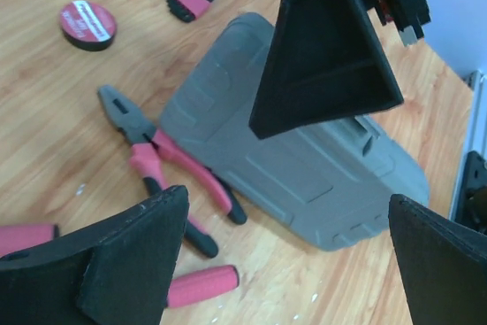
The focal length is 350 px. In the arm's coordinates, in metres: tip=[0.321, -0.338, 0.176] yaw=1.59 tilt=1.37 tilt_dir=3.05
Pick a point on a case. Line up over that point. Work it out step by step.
Case: pixel (292, 161)
Spot straight below the gripper: (191, 255)
Gap right in the image ≈ 0.046 m
Gap up in the image ≈ 0.061 m
Image right, in the arm's axes = (cos(yaw), sin(yaw)) = (cos(1.59), sin(1.59)) = (-0.019, 1.000)
Image up, in the arm's axes = (-sin(yaw), cos(yaw)) = (-1.000, -0.019)
Move = gap right × image right + gap up × image up = 0.046 × (-0.019, 1.000) + 0.061 × (-1.000, -0.019) = (-0.062, 0.045) m
Goal = tip + move = (0.321, -0.338) + (-0.062, 0.045) = (0.259, -0.293) m
Distance to move = √((-0.062)² + 0.045²) = 0.077 m
Lined up already (within 0.02 m)? 0.077 ≥ 0.02, so no
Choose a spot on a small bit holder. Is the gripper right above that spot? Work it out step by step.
Small bit holder: pixel (190, 3)
Spot straight below the gripper: (191, 255)
Gap right in the image ≈ -0.043 m
Gap up in the image ≈ 0.251 m
Image right, in the arm's axes = (cos(yaw), sin(yaw)) = (cos(1.59), sin(1.59)) = (-0.019, 1.000)
Image up, in the arm's axes = (-sin(yaw), cos(yaw)) = (-1.000, -0.019)
Move = gap right × image right + gap up × image up = -0.043 × (-0.019, 1.000) + 0.251 × (-1.000, -0.019) = (-0.250, -0.048) m
Goal = tip + move = (0.321, -0.338) + (-0.250, -0.048) = (0.071, -0.386) m
Distance to move = √((-0.250)² + (-0.048)²) = 0.255 m
Lined up (within 0.02 m)? 0.255 ≥ 0.02, so no
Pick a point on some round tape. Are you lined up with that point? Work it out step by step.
Round tape: pixel (87, 23)
Spot straight below the gripper: (191, 255)
Gap right in the image ≈ -0.122 m
Gap up in the image ≈ 0.175 m
Image right, in the arm's axes = (cos(yaw), sin(yaw)) = (cos(1.59), sin(1.59)) = (-0.019, 1.000)
Image up, in the arm's axes = (-sin(yaw), cos(yaw)) = (-1.000, -0.019)
Move = gap right × image right + gap up × image up = -0.122 × (-0.019, 1.000) + 0.175 × (-1.000, -0.019) = (-0.173, -0.125) m
Goal = tip + move = (0.321, -0.338) + (-0.173, -0.125) = (0.148, -0.463) m
Distance to move = √((-0.173)² + (-0.125)²) = 0.213 m
Lined up (within 0.02 m)? 0.213 ≥ 0.02, so no
